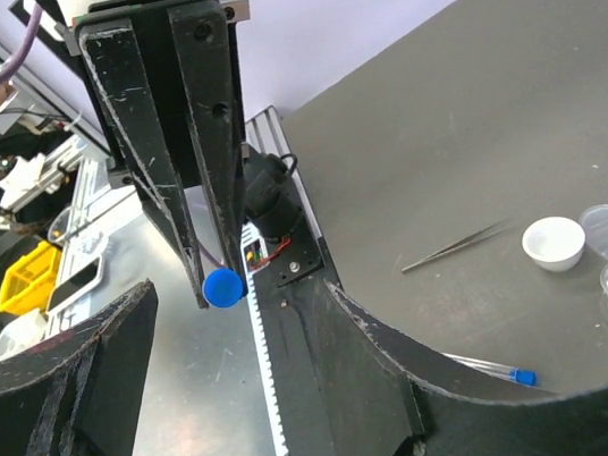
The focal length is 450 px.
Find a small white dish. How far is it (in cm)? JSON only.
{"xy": [552, 242], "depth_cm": 39.6}
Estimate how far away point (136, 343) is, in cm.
12.0
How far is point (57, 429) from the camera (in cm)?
6.8
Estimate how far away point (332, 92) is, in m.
0.768
